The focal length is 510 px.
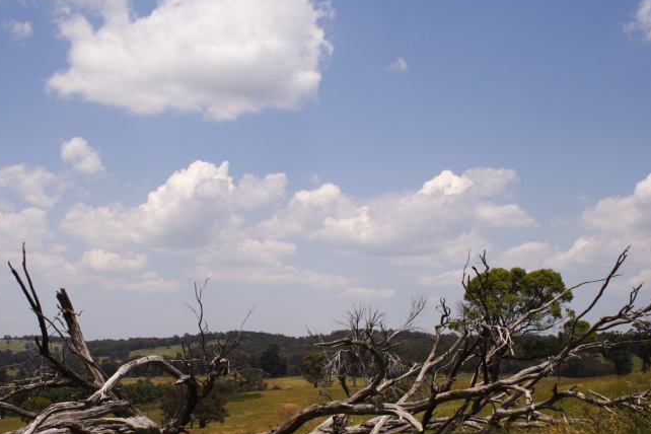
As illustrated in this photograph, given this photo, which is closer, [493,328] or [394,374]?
[493,328]

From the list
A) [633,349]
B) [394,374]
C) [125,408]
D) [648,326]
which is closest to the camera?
[125,408]

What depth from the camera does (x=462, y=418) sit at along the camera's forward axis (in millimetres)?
12171

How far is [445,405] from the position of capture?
2444 cm

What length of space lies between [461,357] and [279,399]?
193 ft

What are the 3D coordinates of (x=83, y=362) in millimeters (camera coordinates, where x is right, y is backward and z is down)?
(-5518, -11325, 3344)

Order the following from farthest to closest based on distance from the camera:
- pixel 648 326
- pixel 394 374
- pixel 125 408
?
1. pixel 394 374
2. pixel 648 326
3. pixel 125 408

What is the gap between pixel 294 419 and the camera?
36.8ft

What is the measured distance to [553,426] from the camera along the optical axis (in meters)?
11.2

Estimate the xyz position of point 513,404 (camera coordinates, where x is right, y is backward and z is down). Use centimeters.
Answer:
(476, -1326, 480)

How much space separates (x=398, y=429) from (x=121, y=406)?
6.41 m

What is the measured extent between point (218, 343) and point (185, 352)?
852 mm

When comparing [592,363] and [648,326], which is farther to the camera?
[592,363]

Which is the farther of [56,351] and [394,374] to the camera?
[394,374]

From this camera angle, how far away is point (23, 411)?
9761mm

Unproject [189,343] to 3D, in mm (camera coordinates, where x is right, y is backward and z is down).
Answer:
(-3302, -12156, 3078)

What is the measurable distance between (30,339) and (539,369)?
11375 millimetres

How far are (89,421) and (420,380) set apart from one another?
7796 mm

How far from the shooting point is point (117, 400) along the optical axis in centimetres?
1057

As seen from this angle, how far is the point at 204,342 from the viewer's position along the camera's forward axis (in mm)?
11727

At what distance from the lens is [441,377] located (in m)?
16.4

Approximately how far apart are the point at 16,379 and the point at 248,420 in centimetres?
3922

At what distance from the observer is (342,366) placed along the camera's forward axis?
14.2 metres
